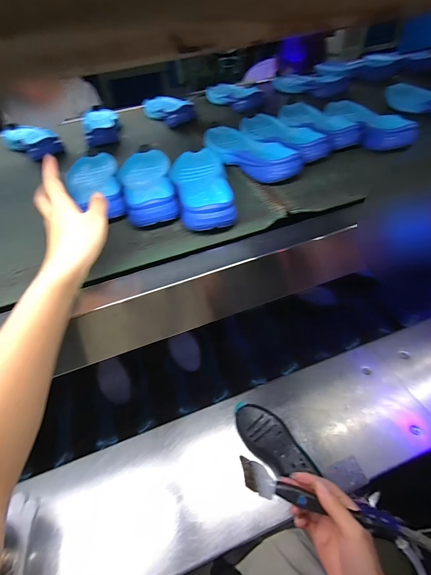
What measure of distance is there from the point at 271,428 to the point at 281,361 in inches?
8.59

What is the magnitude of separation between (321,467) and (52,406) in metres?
0.627

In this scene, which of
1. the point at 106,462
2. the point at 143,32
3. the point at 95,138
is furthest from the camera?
the point at 95,138

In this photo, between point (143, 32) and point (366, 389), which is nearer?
point (143, 32)

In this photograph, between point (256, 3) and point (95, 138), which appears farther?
point (95, 138)

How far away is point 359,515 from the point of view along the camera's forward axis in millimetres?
314

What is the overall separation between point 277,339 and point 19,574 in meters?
0.680

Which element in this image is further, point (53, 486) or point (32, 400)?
point (53, 486)

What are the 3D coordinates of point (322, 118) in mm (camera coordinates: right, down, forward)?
(228, -359, 603)

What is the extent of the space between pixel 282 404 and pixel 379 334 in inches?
14.98

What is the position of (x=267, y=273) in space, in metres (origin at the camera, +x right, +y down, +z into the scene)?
(0.130, -0.036, 0.713)

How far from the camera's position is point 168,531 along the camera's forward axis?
21.43 inches

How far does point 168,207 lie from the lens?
408 millimetres

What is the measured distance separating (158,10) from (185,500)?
0.698 m

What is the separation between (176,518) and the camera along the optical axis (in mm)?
552

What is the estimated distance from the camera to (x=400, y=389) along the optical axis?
2.167 feet

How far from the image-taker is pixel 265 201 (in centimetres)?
44.3

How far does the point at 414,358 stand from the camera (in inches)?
27.43

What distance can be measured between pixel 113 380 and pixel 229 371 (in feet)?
0.991

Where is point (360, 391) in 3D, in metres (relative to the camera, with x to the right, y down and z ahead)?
(0.333, 0.238, 0.651)

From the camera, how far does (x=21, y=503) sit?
21.79 inches

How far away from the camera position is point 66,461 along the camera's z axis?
24.46 inches

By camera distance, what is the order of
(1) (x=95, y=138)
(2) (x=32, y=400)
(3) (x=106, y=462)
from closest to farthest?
(2) (x=32, y=400) < (3) (x=106, y=462) < (1) (x=95, y=138)
